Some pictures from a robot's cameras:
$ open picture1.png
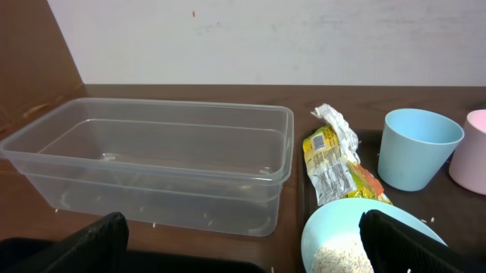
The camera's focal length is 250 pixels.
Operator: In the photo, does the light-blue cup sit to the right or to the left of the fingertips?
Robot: right
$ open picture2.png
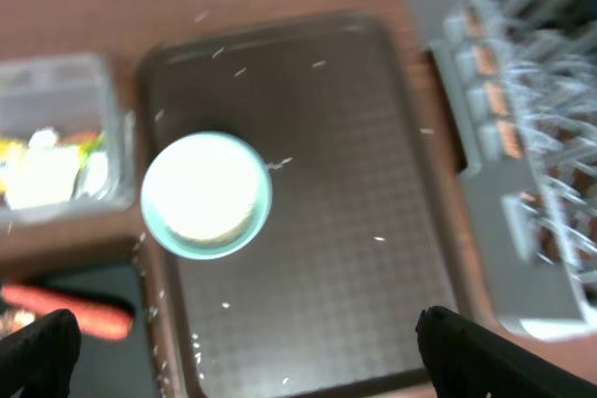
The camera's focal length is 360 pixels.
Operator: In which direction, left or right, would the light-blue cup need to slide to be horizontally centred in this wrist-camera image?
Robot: right
